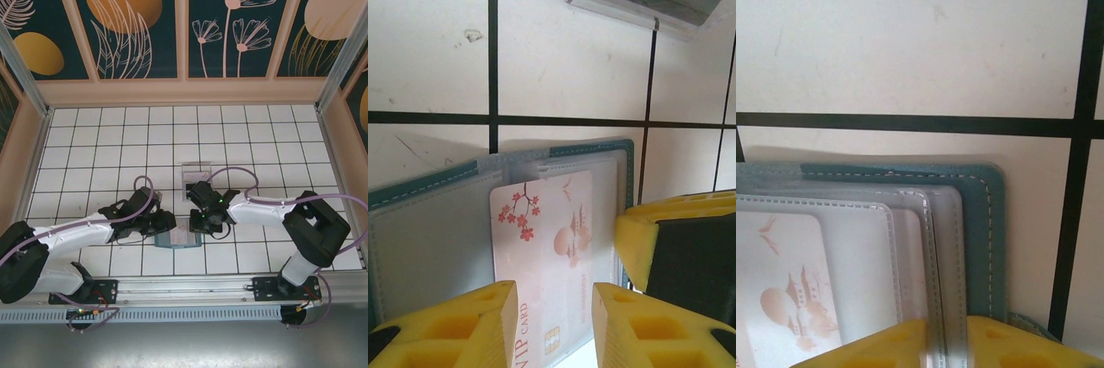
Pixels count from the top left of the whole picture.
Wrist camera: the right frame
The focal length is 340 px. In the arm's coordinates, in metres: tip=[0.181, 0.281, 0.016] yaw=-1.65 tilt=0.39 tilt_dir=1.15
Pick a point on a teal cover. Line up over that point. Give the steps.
Teal cover: pixel (987, 233)
Where the gripper would land: (946, 336)
Gap right in the picture: about 0.010 m
Gap up in the picture: about 0.031 m
Picture right, in the arm's axes = (cos(yaw), sin(yaw)) = (cos(-1.65), sin(-1.65)) = (-0.079, -0.997)
Picture up, in the arm's axes = (-sin(yaw), cos(yaw)) = (0.997, -0.079)
Move = gap right * picture right + gap up * picture up = 0.010 * (-0.079, -0.997) + 0.031 * (0.997, -0.079) = (0.030, -0.012) m
Goal = tip + move = (0.181, 0.281) + (0.030, -0.012) = (0.211, 0.269) m
Distance to move = sqrt(0.030^2 + (-0.012)^2) = 0.032 m
Lined up already (within 0.02 m)? 0.032 >= 0.02, so no
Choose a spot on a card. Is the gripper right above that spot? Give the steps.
Card: pixel (758, 276)
Where the gripper would land: (946, 336)
Gap right in the picture: about -0.053 m
Gap up in the picture: about 0.015 m
Picture right, in the arm's axes = (cos(yaw), sin(yaw)) = (cos(-1.65), sin(-1.65)) = (-0.079, -0.997)
Picture up, in the arm's axes = (-sin(yaw), cos(yaw)) = (0.997, -0.079)
Move = gap right * picture right + gap up * picture up = -0.053 * (-0.079, -0.997) + 0.015 * (0.997, -0.079) = (0.019, 0.052) m
Goal = tip + move = (0.181, 0.281) + (0.019, 0.052) = (0.200, 0.333) m
Distance to move = sqrt(0.019^2 + 0.052^2) = 0.055 m
Lined up (within 0.02 m)? 0.055 >= 0.02, so no
